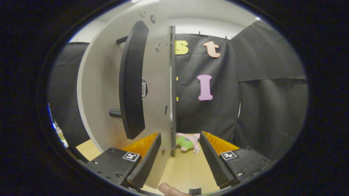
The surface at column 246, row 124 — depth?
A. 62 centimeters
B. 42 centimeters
A. 62 centimeters
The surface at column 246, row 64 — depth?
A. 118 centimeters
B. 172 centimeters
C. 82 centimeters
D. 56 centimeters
D. 56 centimeters
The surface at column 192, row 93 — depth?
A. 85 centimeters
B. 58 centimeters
A. 85 centimeters
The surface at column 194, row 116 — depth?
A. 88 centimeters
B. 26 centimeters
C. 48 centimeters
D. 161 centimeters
A. 88 centimeters
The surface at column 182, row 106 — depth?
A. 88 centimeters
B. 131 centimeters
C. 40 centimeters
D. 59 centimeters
A. 88 centimeters
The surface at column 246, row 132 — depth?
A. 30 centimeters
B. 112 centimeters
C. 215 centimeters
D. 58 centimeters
D. 58 centimeters
